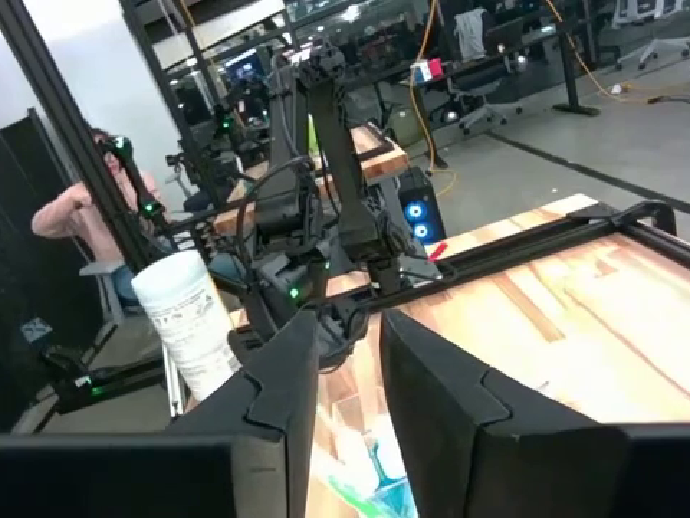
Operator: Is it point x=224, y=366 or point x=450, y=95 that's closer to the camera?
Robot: Point x=224, y=366.
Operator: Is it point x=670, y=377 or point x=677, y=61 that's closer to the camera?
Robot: Point x=670, y=377.
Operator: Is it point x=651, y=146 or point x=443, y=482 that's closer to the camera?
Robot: Point x=443, y=482.
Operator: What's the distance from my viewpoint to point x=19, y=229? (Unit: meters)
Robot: 2.83m.
